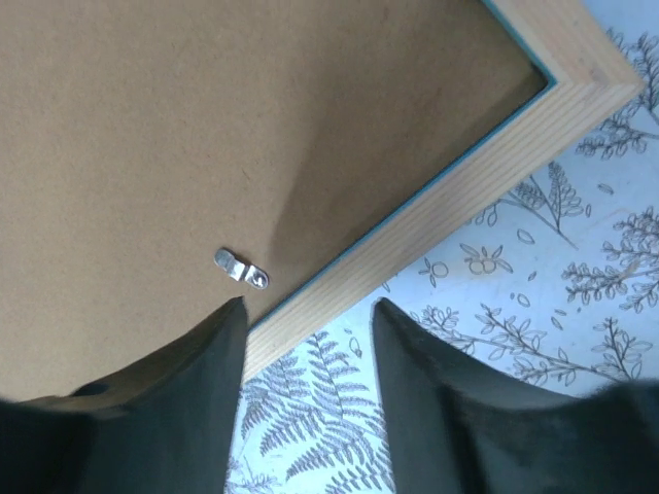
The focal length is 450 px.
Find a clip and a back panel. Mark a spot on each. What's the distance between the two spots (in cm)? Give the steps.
Clip: pixel (241, 268), depth ≈ 17.7 cm
Back panel: pixel (76, 155), depth ≈ 18.0 cm
Offset in the image plane ≈ 8.2 cm
Depth offset = 18.0 - 17.7 = 0.3 cm
Distance = √(offset in the image plane² + depth offset²) = √(8.2² + 0.3²) = 8.2 cm
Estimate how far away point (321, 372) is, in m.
0.19
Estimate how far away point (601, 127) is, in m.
0.13
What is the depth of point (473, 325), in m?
0.17
